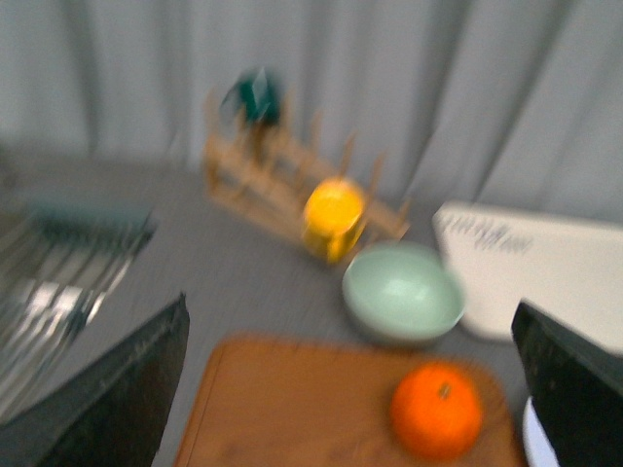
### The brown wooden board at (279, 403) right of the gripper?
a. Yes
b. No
b. No

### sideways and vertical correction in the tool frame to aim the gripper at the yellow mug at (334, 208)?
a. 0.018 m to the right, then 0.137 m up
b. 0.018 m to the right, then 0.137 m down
b. 0.018 m to the right, then 0.137 m down

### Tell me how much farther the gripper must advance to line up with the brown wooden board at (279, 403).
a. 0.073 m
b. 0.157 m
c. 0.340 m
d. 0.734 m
b. 0.157 m

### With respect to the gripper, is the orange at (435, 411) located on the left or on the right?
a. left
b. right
b. right

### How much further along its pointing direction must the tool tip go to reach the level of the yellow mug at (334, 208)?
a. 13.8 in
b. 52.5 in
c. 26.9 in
a. 13.8 in

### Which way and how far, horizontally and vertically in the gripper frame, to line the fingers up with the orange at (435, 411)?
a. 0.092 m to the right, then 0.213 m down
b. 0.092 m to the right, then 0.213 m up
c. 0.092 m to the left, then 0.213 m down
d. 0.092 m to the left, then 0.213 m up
a. 0.092 m to the right, then 0.213 m down

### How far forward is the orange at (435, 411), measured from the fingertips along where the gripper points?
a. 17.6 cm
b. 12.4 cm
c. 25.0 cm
b. 12.4 cm

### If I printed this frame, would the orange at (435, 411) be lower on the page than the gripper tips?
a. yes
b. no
a. yes

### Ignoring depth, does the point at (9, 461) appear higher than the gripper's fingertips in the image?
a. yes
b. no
b. no

